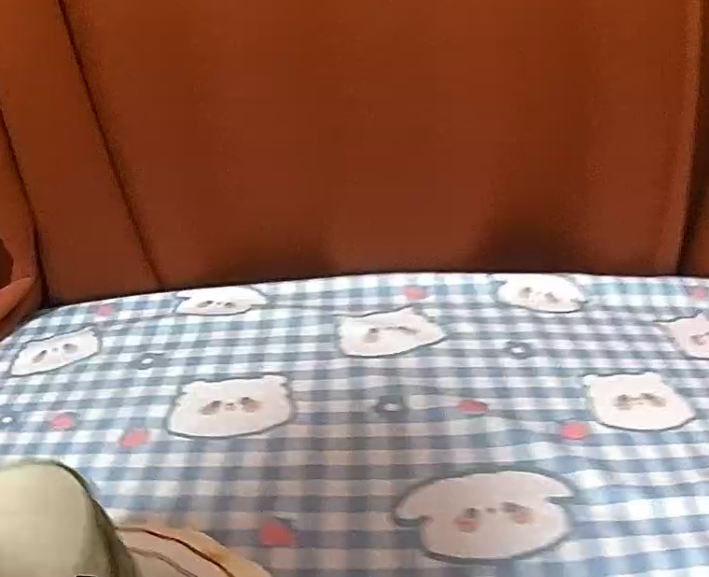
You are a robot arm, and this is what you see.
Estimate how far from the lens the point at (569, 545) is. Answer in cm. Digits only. 30.9
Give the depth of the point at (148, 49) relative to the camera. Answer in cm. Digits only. 49.4
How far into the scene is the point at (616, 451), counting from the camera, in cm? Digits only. 38.3
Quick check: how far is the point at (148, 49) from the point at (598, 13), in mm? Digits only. 420
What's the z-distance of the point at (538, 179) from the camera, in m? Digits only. 0.573
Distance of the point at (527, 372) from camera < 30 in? yes
